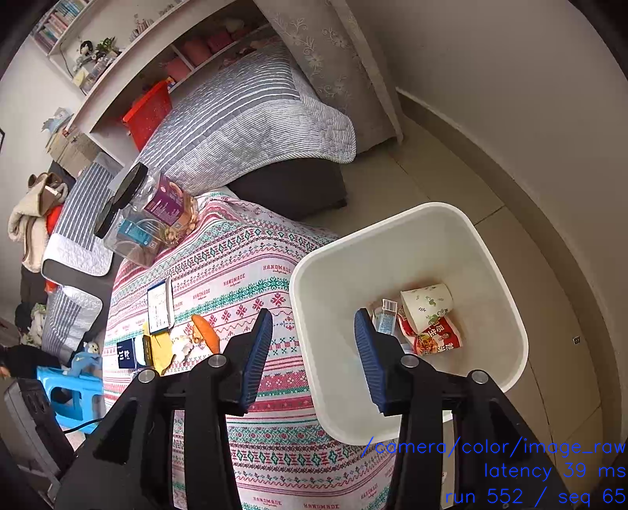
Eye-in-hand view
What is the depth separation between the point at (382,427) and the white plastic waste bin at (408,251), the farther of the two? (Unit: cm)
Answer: 11.7 cm
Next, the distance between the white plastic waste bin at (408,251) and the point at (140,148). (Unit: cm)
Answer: 82.7 cm
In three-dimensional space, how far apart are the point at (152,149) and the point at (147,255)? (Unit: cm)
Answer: 27.3 cm
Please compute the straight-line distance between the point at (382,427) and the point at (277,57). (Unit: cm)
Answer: 73.5 cm
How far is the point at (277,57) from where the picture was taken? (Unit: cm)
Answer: 44.8 cm
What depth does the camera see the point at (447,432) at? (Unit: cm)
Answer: 30.9 cm
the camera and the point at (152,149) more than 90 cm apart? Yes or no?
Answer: no
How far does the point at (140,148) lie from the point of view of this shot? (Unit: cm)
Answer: 58.1 cm
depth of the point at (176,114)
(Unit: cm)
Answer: 54.4 cm
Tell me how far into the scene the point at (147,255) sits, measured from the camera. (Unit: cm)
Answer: 43.4 cm
